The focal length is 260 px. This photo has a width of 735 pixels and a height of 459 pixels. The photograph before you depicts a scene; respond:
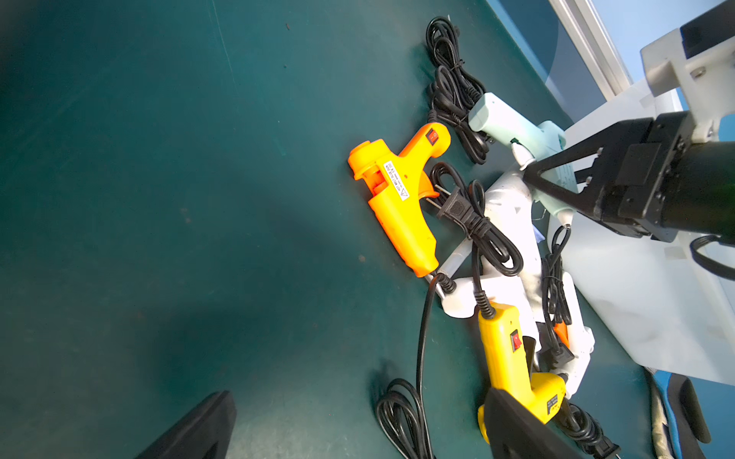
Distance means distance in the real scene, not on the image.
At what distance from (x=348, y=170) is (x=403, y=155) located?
0.042 metres

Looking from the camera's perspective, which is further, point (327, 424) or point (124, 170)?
point (327, 424)

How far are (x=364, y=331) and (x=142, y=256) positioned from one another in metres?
0.123

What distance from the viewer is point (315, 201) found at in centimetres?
16.6

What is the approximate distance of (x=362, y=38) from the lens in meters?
0.214

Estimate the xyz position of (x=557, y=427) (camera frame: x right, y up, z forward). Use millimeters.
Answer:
(196, -175, 258)

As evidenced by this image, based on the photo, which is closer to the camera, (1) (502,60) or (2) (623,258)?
(2) (623,258)

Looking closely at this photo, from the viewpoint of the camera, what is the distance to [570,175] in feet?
0.747

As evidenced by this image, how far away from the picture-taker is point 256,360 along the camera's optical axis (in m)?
0.132

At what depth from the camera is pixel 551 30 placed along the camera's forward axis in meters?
0.368

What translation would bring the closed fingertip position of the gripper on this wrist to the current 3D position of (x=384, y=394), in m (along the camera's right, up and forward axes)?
(0.013, -0.038, 0.064)

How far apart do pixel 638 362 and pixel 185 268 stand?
24.35 inches

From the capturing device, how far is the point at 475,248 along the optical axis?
19.5 cm

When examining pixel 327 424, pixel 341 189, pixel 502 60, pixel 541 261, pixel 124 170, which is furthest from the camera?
pixel 502 60

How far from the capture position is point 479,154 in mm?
261

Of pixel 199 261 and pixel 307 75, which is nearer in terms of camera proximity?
pixel 199 261

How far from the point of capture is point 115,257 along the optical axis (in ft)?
0.364

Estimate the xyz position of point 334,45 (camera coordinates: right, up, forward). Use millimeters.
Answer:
(-22, 141, 197)

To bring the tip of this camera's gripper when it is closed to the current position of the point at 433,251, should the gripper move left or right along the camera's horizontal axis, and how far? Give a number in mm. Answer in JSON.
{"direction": "right", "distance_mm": 50}

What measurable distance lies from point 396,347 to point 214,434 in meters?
0.124

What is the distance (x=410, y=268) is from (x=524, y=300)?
12.1cm

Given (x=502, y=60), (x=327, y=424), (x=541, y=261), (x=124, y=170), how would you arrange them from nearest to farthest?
(x=124, y=170)
(x=327, y=424)
(x=541, y=261)
(x=502, y=60)

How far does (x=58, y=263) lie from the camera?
102mm

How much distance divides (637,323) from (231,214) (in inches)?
19.71

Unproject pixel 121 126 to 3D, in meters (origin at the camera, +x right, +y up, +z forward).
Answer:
(-0.113, 0.051, 0.120)

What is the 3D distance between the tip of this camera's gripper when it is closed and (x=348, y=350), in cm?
6.6

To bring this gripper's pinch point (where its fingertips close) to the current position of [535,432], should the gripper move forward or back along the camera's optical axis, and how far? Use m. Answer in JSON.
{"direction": "back", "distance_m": 0.029}
